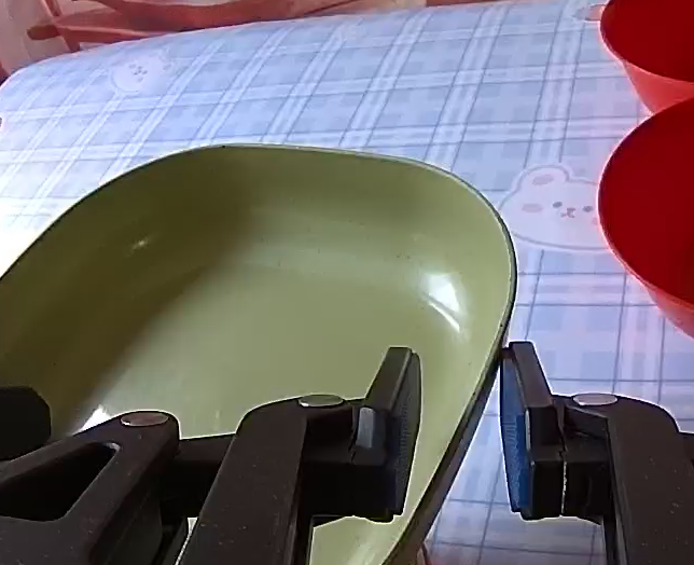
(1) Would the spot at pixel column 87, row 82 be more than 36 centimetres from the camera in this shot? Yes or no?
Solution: Yes.
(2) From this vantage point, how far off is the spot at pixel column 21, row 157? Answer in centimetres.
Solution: The depth is 54.6 centimetres.
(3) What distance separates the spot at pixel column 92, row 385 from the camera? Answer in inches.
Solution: Roughly 8.1 inches from the viewpoint.
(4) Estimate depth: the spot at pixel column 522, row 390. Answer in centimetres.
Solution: Close to 11.1 centimetres.
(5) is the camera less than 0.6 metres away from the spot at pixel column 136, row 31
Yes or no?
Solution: No.
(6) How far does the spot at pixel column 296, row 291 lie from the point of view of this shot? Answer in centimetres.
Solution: Maybe 20.6 centimetres.
